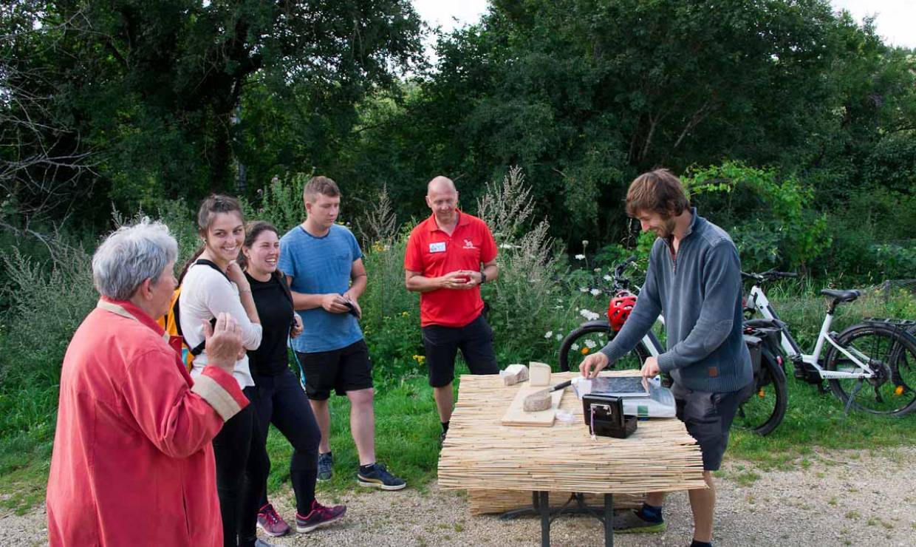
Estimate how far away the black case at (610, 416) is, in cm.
254.7
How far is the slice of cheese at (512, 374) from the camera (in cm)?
332.6
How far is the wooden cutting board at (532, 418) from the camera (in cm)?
280.1
